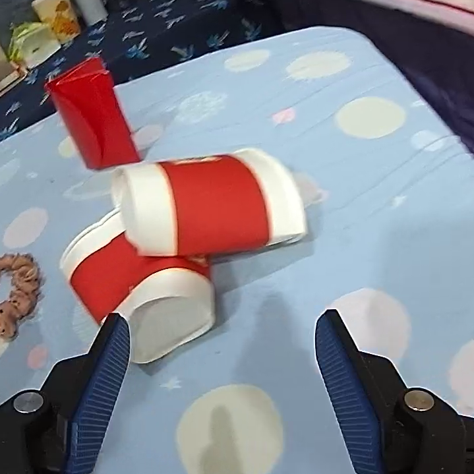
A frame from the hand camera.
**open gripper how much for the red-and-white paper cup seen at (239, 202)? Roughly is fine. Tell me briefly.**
roughly 5 cm

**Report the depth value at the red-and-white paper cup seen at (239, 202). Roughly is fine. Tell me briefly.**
About 20 cm from the camera.

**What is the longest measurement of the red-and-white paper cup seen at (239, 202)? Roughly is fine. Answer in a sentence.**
My estimate is 9 cm.

